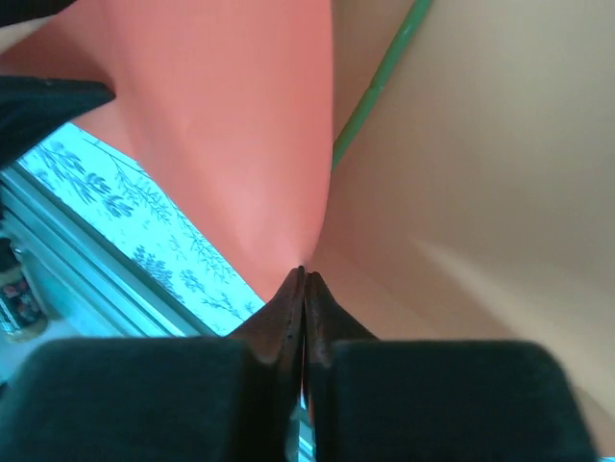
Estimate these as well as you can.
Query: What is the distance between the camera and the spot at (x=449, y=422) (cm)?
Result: The camera is 3.0 centimetres from the spot at (x=449, y=422).
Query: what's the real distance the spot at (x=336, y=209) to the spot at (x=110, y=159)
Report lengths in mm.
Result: Looks like 164 millimetres.
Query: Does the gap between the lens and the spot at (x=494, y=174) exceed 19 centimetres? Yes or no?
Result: no
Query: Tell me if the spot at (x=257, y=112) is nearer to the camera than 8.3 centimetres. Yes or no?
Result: no
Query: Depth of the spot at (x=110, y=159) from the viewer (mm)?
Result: Around 244 millimetres.
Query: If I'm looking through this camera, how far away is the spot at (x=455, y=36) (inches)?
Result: About 4.7 inches from the camera.
